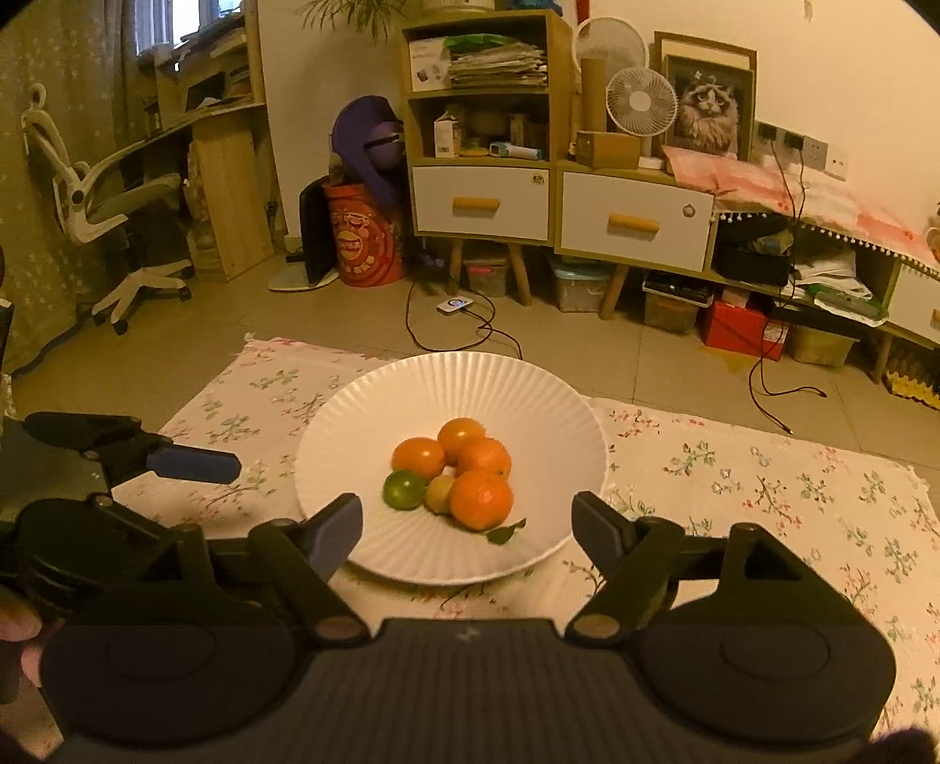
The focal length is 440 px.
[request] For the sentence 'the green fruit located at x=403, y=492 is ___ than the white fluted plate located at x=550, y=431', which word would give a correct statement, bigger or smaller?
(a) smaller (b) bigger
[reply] a
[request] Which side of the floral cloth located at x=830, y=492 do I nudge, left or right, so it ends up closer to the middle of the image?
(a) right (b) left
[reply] a
